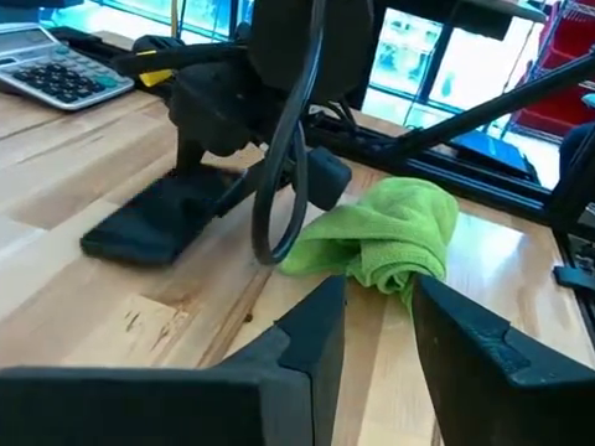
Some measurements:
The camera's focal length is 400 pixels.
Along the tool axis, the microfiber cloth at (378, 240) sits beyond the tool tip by 19.8 centimeters.
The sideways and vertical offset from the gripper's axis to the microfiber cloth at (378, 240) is 1.6 centimeters to the right and 6.2 centimeters down.
